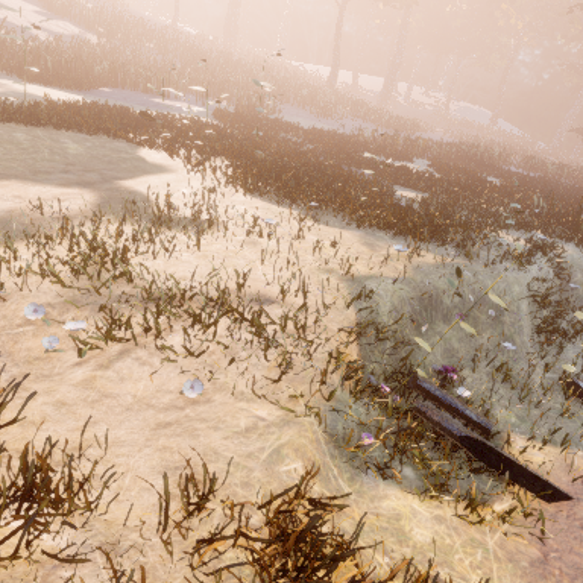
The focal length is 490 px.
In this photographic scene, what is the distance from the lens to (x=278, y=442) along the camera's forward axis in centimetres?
466

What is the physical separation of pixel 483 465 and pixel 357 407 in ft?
5.40

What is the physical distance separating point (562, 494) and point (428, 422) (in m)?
1.63

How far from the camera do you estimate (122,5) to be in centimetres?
5018

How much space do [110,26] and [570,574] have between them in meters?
38.0

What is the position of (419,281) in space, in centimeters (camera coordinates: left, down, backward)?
(-219, -15, -800)

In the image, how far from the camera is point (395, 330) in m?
7.14

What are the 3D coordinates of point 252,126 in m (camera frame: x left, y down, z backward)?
(1.34, -6.34, -20.19)

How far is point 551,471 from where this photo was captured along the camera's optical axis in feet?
17.4

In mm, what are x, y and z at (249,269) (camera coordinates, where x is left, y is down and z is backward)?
(522, -268, -6851)

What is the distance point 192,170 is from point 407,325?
23.0 feet

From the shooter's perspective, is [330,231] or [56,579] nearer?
[56,579]

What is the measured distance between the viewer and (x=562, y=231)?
1338 cm

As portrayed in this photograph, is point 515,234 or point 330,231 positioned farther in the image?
point 515,234

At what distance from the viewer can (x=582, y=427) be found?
6.27 m

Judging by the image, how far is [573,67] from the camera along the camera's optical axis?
186 ft

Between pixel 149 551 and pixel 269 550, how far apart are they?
86 cm

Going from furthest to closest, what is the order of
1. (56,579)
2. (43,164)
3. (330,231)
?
(43,164) → (330,231) → (56,579)

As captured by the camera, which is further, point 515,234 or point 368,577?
point 515,234

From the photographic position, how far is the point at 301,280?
7.25 m

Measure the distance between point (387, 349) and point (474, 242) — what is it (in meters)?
4.45

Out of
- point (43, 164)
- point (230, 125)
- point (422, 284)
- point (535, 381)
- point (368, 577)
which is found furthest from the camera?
point (230, 125)

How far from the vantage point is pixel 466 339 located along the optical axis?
26.0 ft
